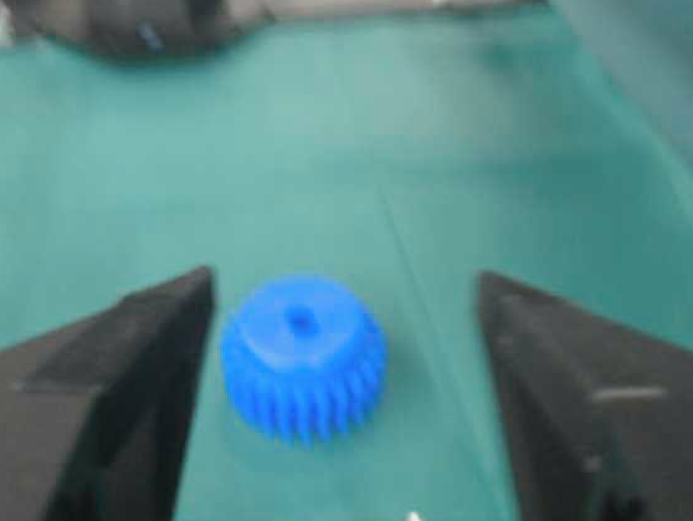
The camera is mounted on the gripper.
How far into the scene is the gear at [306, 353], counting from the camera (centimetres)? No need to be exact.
37 centimetres
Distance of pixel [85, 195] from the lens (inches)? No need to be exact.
21 inches
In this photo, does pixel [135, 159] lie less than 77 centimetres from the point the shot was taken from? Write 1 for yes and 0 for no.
1
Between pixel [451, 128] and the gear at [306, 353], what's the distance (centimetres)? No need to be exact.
29 centimetres
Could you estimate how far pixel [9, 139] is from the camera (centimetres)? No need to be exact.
58 centimetres
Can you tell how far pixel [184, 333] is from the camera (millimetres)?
133 millimetres
